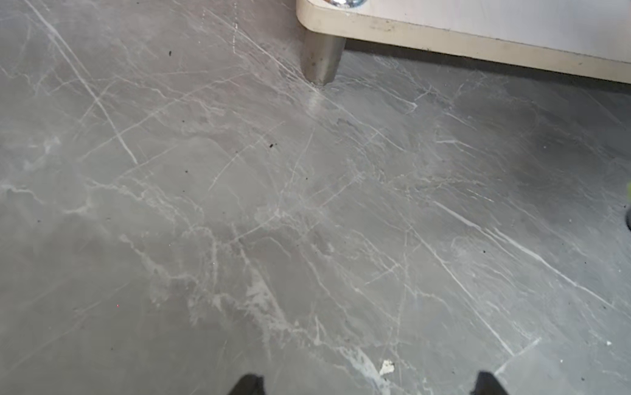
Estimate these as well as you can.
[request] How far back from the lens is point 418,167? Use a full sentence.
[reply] Point 418,167 has a depth from the camera of 0.248 m.
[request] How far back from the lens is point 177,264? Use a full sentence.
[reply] Point 177,264 has a depth from the camera of 0.207 m.
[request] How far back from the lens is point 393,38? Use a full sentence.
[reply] Point 393,38 has a depth from the camera of 0.211 m.
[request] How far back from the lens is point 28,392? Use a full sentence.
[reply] Point 28,392 has a depth from the camera of 0.181 m.
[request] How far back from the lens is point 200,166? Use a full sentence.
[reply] Point 200,166 has a depth from the camera of 0.227 m.
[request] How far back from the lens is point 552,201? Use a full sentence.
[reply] Point 552,201 has a depth from the camera of 0.255 m.
